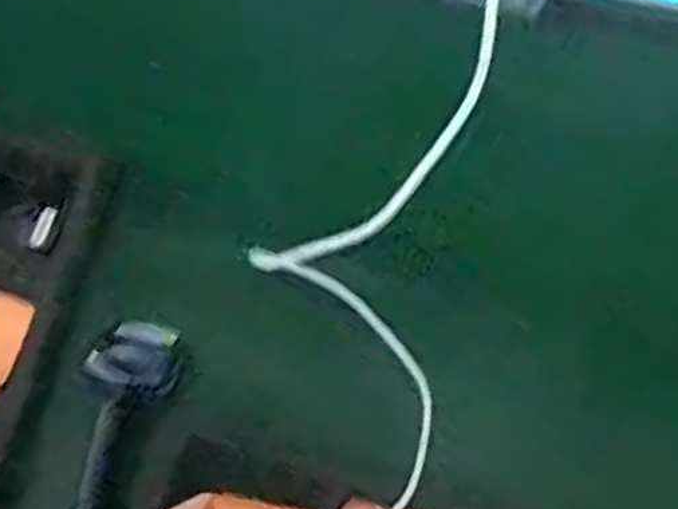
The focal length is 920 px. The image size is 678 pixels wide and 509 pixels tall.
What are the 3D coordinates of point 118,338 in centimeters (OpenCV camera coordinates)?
(-17.9, 6.8, 74.9)

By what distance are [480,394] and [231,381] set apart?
19.2 cm

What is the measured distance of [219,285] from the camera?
752mm

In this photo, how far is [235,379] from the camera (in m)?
0.715

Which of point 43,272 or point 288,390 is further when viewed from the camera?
point 43,272

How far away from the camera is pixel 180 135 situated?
786 mm

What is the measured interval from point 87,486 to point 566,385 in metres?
0.379

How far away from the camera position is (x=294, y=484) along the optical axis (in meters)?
0.672

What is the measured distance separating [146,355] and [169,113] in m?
0.208

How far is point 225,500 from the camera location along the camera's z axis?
0.583m

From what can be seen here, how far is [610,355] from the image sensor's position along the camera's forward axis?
67.4 centimetres

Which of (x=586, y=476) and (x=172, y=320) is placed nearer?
(x=586, y=476)

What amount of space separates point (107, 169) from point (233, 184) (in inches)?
4.54

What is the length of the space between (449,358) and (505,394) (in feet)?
0.157

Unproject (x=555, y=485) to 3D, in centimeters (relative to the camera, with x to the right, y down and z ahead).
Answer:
(15.3, 16.3, 65.5)

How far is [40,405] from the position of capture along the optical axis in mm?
769

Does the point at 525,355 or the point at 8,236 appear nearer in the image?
the point at 525,355

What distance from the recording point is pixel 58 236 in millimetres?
795

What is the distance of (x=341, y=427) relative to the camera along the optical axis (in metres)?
0.678

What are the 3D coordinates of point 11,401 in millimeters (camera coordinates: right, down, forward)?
(-273, 122, 772)

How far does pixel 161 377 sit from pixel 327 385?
144 mm
